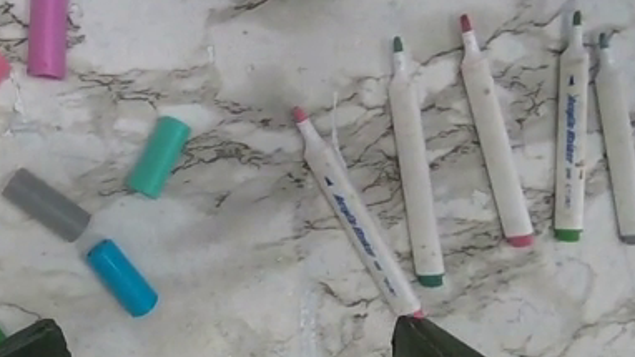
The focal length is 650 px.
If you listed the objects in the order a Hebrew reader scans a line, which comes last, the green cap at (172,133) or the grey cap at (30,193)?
The grey cap.
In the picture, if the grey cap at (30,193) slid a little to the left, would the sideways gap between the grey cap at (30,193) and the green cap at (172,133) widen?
Yes.
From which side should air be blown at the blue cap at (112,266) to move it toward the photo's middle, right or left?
Left.
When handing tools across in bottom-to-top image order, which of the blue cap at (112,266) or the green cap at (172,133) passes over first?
The blue cap.
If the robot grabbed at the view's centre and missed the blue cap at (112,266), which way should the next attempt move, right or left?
Left.
